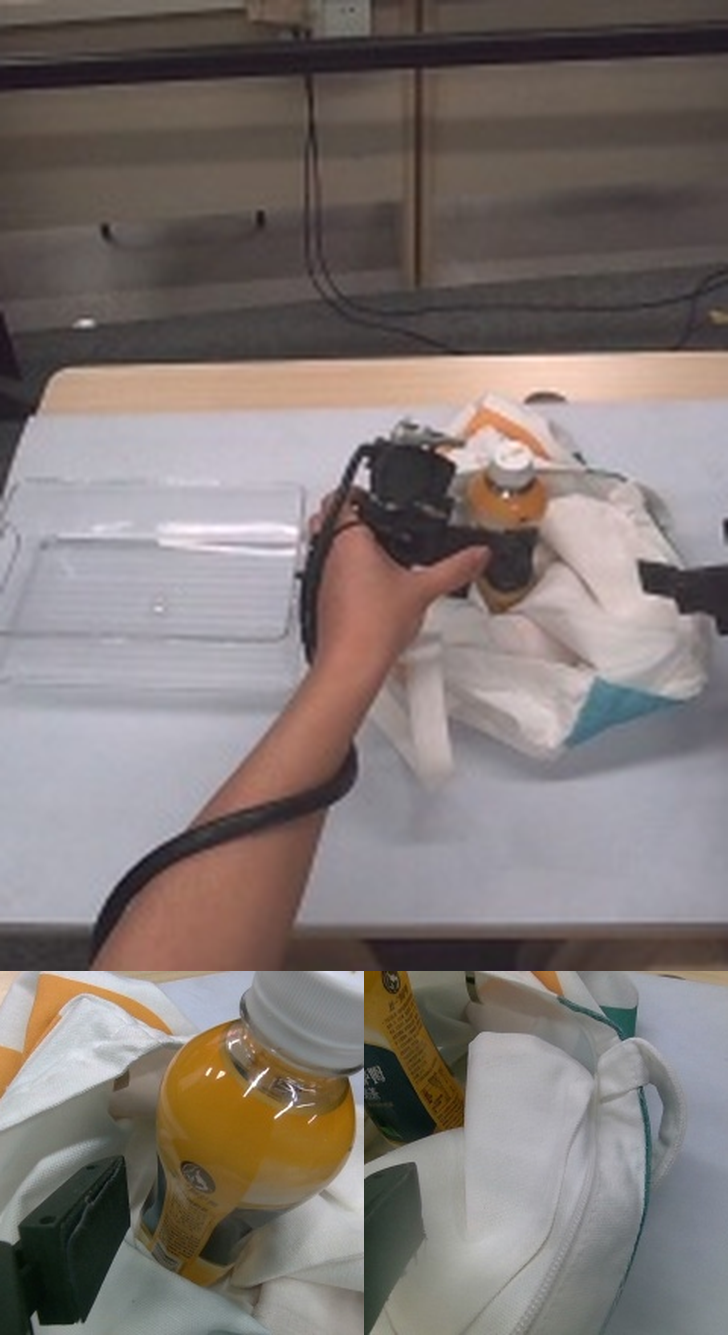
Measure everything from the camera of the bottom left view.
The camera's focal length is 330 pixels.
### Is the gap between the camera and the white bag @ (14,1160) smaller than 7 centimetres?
no

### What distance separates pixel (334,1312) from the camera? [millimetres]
About 158 millimetres.

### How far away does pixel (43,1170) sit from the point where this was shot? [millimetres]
Looks like 136 millimetres.

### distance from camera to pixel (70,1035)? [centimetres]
Maybe 15.0 centimetres.

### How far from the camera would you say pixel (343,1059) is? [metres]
Estimated at 0.063 metres.

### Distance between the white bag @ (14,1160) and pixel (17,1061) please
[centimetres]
About 8.5 centimetres, straight-line.

